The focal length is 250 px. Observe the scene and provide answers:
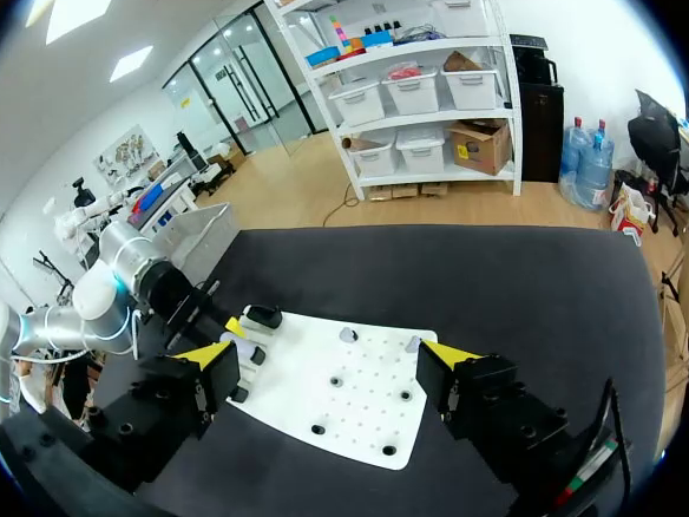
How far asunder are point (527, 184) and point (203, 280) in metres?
1.88

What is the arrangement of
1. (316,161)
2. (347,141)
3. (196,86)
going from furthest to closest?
(196,86)
(316,161)
(347,141)

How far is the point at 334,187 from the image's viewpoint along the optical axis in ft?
7.04

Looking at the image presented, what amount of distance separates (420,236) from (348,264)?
0.392 ft

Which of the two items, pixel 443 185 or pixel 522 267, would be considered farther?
pixel 443 185

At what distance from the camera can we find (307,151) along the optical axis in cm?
302.8

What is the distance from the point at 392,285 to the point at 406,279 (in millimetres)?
21

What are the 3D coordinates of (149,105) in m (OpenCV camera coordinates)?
(-3.725, -2.964, 2.992)

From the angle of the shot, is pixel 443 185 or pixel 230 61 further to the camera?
pixel 230 61

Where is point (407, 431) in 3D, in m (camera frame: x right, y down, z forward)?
(0.063, 0.169, 0.196)

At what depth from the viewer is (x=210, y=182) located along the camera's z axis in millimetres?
3458

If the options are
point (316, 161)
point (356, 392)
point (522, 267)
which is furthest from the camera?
point (316, 161)

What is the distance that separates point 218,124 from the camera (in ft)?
12.23

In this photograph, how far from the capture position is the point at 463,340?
9.66 inches

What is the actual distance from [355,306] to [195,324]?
0.24 metres

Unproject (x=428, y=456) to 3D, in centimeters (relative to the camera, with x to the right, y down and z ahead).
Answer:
(8.4, 19.1, 17.5)

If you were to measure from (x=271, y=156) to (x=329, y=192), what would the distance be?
196.9 centimetres

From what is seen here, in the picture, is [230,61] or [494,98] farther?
[230,61]

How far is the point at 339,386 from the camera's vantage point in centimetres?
25.2

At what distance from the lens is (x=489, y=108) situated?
985mm

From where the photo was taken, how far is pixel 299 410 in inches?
9.76

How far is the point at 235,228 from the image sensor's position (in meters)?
0.58

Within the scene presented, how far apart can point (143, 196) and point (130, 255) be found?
2025 millimetres
